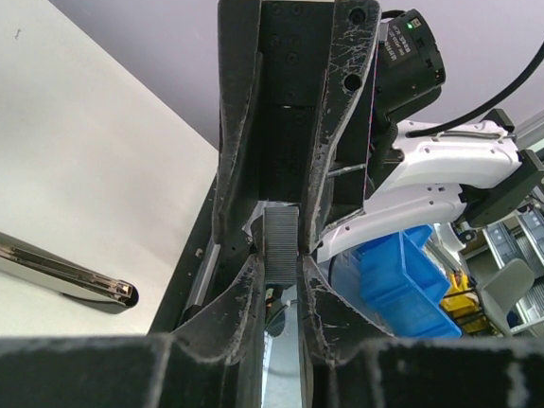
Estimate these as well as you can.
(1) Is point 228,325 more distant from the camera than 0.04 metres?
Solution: Yes
